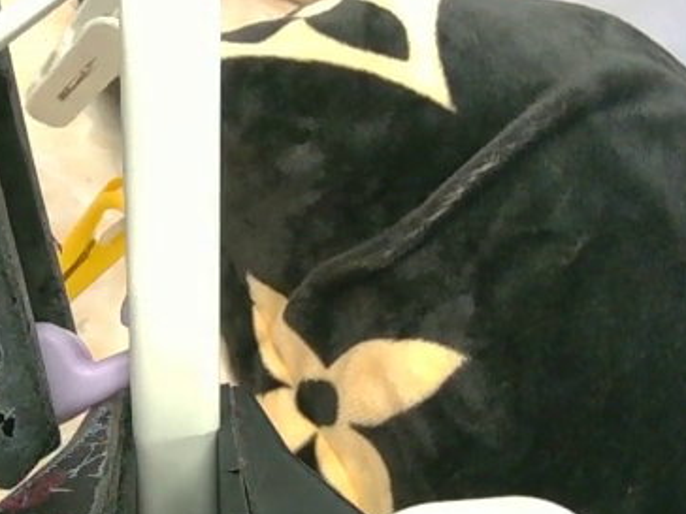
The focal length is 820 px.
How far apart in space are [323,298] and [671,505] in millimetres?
154

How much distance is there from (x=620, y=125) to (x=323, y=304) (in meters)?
0.142

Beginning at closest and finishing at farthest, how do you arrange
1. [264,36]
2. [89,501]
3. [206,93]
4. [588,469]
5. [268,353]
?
[89,501] < [206,93] < [588,469] < [264,36] < [268,353]

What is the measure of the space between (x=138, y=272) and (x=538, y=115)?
255mm

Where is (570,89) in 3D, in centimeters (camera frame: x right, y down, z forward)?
(8.9, -6.7, 34.6)

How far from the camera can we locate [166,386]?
109mm

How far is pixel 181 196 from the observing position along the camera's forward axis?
0.107 meters

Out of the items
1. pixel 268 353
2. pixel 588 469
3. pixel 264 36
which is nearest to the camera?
pixel 588 469

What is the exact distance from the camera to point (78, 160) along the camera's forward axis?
16.37 inches

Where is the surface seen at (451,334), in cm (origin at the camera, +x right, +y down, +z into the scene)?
(4.1, 3.1, 33.3)

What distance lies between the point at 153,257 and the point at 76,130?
344 millimetres

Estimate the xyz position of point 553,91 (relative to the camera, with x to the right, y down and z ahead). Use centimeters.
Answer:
(8.2, -6.6, 34.5)

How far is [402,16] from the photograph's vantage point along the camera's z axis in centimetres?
35.2

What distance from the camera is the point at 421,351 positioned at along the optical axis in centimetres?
33.9

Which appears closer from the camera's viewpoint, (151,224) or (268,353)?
(151,224)

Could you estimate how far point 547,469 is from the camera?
32.1cm

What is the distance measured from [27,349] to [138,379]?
1.6 cm

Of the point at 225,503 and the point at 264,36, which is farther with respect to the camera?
the point at 264,36

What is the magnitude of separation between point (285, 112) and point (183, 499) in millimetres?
250

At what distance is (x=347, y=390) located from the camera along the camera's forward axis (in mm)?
367

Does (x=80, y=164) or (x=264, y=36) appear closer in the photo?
(x=264, y=36)

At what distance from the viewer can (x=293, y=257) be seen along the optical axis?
37.0 centimetres

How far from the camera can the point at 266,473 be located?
9.8 cm
